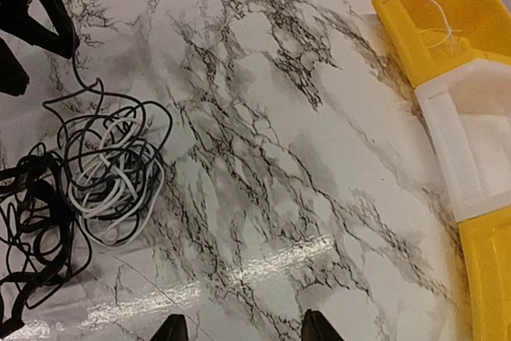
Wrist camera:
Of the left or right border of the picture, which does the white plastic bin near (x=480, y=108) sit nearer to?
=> right
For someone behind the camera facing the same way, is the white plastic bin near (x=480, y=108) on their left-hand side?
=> no
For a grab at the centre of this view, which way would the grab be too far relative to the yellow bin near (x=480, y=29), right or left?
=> left
